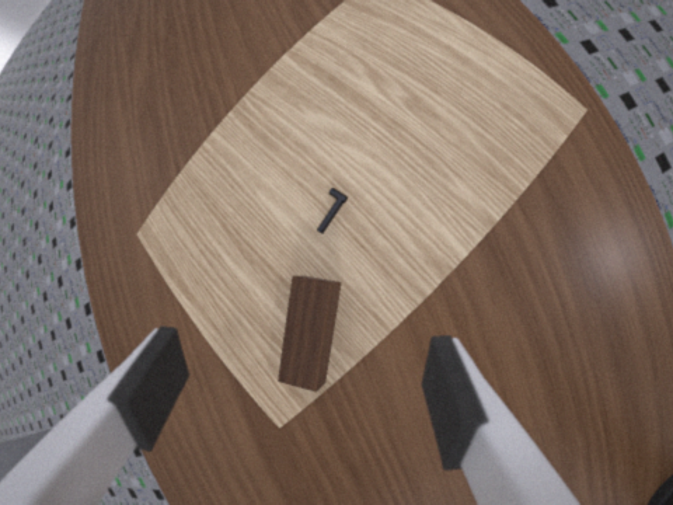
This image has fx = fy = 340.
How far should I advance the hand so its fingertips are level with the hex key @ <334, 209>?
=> 21.3cm.
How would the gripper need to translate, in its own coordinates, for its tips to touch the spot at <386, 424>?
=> Right: 5.6cm, down: 18.1cm, forward: 12.4cm.
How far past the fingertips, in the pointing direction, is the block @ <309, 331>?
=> 15.1cm.
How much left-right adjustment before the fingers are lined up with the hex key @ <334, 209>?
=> Right: 0.7cm.
